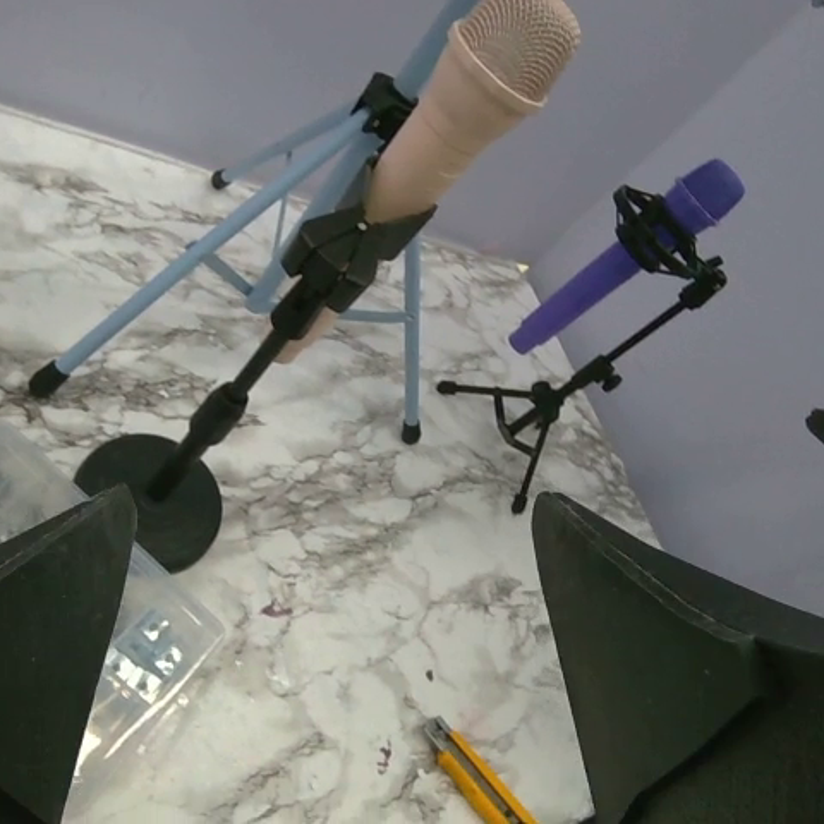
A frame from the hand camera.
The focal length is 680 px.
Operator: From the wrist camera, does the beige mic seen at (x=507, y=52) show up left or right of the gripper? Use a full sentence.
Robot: In this image, the beige mic seen at (x=507, y=52) sits on the gripper's right.
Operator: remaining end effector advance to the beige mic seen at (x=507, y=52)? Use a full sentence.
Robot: Projected onto the approach axis, the distance from the fingertips to the beige mic seen at (x=507, y=52) comes to 20 cm.
